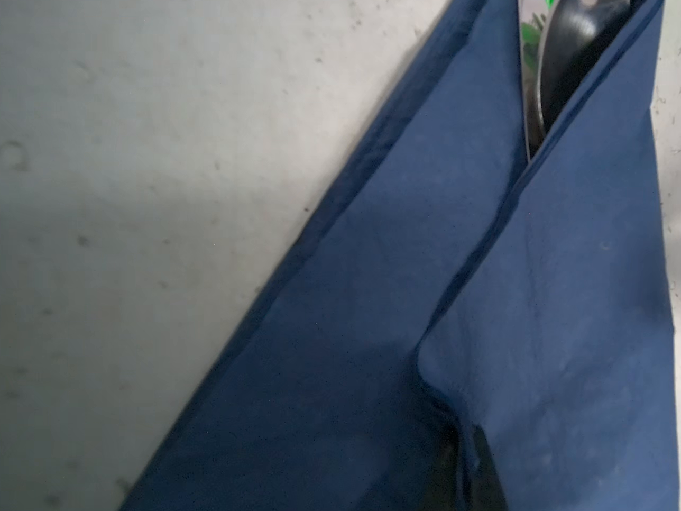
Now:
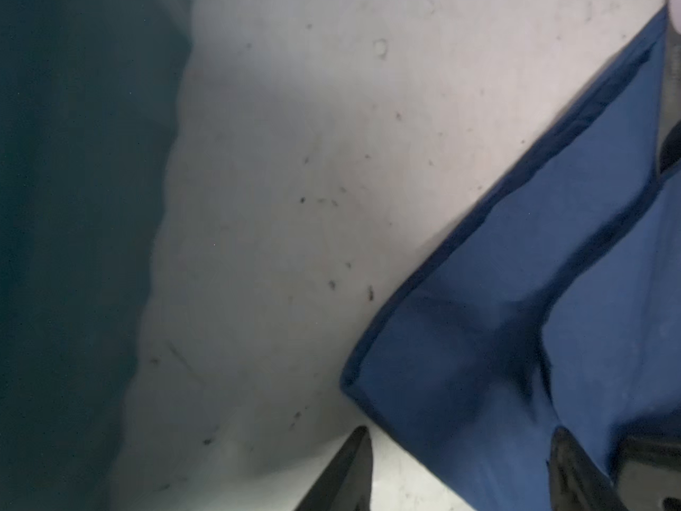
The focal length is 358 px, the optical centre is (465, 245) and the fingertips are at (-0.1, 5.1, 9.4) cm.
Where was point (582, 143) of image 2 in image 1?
[384, 182]
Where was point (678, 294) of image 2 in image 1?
[573, 326]
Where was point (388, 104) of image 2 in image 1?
[59, 228]
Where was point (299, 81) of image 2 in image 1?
out of view
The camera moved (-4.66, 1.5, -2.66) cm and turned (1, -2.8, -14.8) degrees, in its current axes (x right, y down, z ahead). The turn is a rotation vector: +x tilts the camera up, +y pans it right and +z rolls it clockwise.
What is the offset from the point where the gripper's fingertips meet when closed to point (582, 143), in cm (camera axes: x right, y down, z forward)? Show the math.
Same point in image 1: (384, 182)
Lens distortion: small
With the camera's turn undone = (384, 182) rotated by (-1, 2.8, 14.8) degrees = (420, 173)
Shift in x = 420 - 582 = -162 px
Pixels from centre = 420 - 465 = -45 px
Depth = (focal length * move right - pixels from centre * move ahead) / shift = (358 * (-4.66) - (-45) * (-2.66)) / (-162) = (-1668.28 - 119.7) / (-162) = -1787.98 / (-162) = 11.0 cm
Right of the camera ≈ 3.6 cm
Down from the camera ≈ -2.9 cm
From the fingertips = (right, down, depth) - fingertips = (3.6, -2.9, 11.0) - (-0.1, 5.1, 9.4) = (3.7, -8.0, 1.6) cm
Between the fingers? no
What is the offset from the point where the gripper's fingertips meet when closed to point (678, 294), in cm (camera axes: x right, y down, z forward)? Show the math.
Same point in image 1: (573, 326)
Lens distortion: small
With the camera's turn undone = (573, 326) rotated by (-1, 2.8, 14.8) degrees = (567, 361)
Shift in x = 567 - 678 = -111 px
Pixels from centre = 567 - 465 = 102 px
Depth = (focal length * move right - pixels from centre * move ahead) / shift = (358 * (-4.66) - 102 * (-2.66)) / (-111) = (-1668.28 - (-271.32)) / (-111) = -1396.96 / (-111) = 12.6 cm
Right of the camera = (x - centre x) * depth / focal length = (678 - 465) * 12.6 / 358 = 7.5 cm
Down from the camera = (y - centre y) * depth / focal length = (294 - 245) * 12.6 / 358 = 1.7 cm
From the fingertips = (right, down, depth) - fingertips = (7.5, 1.7, 12.6) - (-0.1, 5.1, 9.4) = (7.6, -3.4, 3.2) cm
Between the fingers? no
